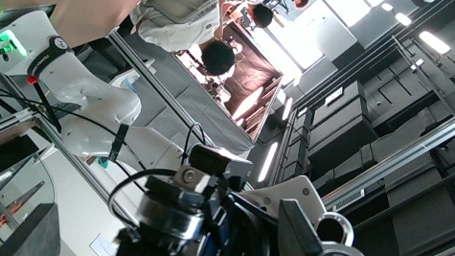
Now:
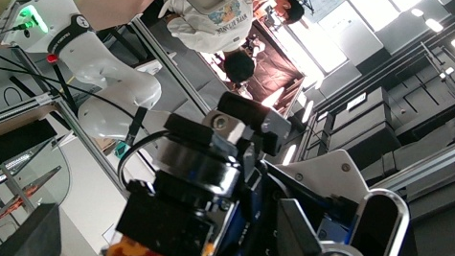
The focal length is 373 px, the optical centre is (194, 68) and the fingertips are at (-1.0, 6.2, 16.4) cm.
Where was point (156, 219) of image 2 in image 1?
out of view
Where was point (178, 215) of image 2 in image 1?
out of view
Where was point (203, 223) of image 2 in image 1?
out of view
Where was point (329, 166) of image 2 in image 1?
[291, 191]
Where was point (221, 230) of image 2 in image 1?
out of view
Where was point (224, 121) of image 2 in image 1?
[193, 174]
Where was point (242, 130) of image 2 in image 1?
[208, 180]
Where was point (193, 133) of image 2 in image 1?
[166, 193]
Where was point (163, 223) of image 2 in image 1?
out of view
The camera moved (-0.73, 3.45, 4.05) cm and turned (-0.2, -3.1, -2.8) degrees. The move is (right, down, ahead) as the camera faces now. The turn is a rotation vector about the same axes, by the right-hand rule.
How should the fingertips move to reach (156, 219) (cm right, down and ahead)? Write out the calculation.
Same point in image 1: out of view, so can't triangulate
Estimated depth ≈ 15.7 cm
Right of the camera = (x − centre x) × depth / focal length = (156 − 194) × 15.7 / 373 = -1.6 cm
Down from the camera = (y − centre y) × depth / focal length = (219 − 68) × 15.7 / 373 = 6.4 cm
Offset = (right, down, depth) − fingertips = (-1.6, 6.4, 15.7) − (-1.0, 6.2, 16.4) = (-0.6, 0.2, -0.7) cm
Between the fingers? yes
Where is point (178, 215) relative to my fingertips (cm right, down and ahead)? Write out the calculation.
Same point in image 1: out of view, so can't triangulate
Estimated depth ≈ 15.7 cm
Right of the camera = (x − centre x) × depth / focal length = (178 − 194) × 15.7 / 373 = -0.7 cm
Down from the camera = (y − centre y) × depth / focal length = (215 − 68) × 15.7 / 373 = 6.2 cm
Offset = (right, down, depth) − fingertips = (-0.7, 6.2, 15.7) − (-1.0, 6.2, 16.4) = (0.3, 0.0, -0.7) cm
Between the fingers? yes
